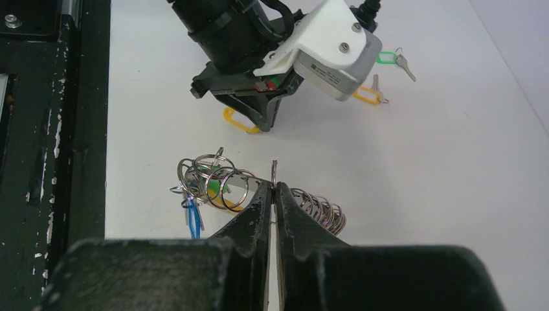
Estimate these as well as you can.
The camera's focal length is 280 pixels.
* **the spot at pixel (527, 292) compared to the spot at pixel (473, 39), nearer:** The spot at pixel (527, 292).
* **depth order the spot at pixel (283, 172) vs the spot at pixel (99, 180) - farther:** The spot at pixel (283, 172).
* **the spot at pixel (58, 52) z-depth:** 30.4 centimeters.
